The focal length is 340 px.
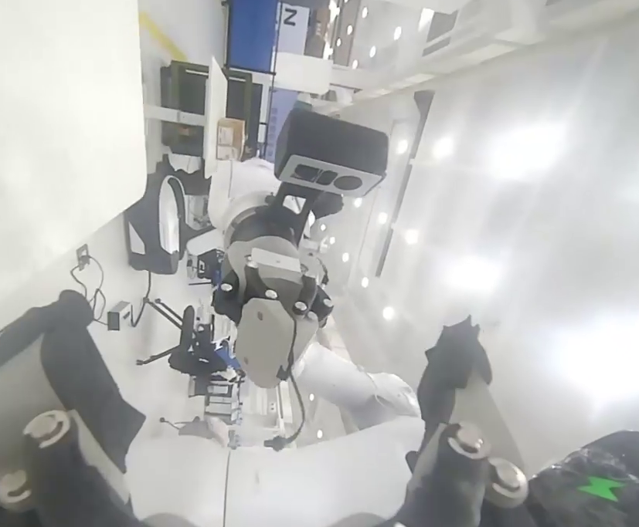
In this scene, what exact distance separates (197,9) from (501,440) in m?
5.12

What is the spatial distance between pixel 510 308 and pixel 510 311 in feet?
0.13

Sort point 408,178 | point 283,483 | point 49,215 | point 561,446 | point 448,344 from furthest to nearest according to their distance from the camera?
point 408,178
point 561,446
point 283,483
point 49,215
point 448,344

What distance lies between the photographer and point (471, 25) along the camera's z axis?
5.82m

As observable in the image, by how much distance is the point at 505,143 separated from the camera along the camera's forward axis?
5.37 m

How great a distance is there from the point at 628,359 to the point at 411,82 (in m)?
5.39

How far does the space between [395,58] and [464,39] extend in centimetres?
138.5

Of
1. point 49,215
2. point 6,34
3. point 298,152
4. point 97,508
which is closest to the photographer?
point 97,508

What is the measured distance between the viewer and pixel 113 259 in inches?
85.98

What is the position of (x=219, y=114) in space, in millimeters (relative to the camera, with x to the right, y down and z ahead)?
(-658, -916, 2287)

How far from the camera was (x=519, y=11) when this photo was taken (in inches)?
211.64

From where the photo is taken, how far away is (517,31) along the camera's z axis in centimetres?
533.9

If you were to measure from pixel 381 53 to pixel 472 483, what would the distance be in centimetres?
810.1

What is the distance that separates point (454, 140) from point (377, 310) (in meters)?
3.06

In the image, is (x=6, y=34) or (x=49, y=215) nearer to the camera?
(x=6, y=34)

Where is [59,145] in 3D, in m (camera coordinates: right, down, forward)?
(-0.286, -0.127, 0.366)

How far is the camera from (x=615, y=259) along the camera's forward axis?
4.12m

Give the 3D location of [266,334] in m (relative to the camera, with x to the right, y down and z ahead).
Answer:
(-0.033, 0.044, 0.201)

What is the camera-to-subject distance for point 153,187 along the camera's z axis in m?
2.29

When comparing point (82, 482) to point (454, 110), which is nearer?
point (82, 482)

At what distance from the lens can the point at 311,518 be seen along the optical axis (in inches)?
15.01

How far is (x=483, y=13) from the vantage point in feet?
18.72
